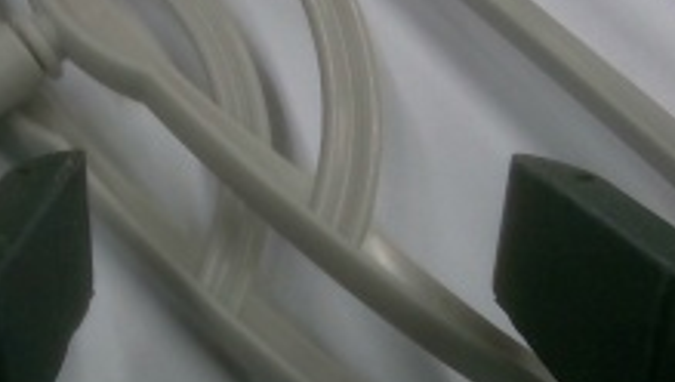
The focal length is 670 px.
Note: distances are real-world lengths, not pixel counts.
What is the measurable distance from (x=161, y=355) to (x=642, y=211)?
0.074 meters

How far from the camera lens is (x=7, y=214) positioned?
70 millimetres

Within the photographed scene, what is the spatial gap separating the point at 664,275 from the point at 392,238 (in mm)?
60

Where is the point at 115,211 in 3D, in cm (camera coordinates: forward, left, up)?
(11.5, 3.9, -0.4)

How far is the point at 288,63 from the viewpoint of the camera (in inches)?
5.64

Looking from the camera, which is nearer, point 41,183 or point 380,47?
point 41,183

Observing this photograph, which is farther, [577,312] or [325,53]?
[325,53]

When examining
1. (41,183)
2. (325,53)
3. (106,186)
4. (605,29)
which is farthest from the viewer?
(605,29)

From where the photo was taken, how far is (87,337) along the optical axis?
0.108m

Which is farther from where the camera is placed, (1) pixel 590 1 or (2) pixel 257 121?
(1) pixel 590 1

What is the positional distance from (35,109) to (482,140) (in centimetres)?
9.0

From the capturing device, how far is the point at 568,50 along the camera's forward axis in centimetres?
16.1

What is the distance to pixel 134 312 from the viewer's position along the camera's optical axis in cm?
11.2

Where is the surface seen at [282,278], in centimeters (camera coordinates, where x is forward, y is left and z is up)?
(12.1, 1.0, -1.6)

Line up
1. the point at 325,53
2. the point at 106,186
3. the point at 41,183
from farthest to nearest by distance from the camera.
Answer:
the point at 325,53
the point at 106,186
the point at 41,183

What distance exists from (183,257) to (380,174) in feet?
0.144

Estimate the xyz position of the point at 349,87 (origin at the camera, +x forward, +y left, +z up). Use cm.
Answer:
(13.8, -0.2, 2.1)

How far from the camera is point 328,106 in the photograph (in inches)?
5.29

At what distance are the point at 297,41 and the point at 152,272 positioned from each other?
6.2 centimetres

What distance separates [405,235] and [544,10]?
0.233 feet

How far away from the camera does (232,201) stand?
0.120 m

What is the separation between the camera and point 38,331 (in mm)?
70

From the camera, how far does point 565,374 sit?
3.44 inches
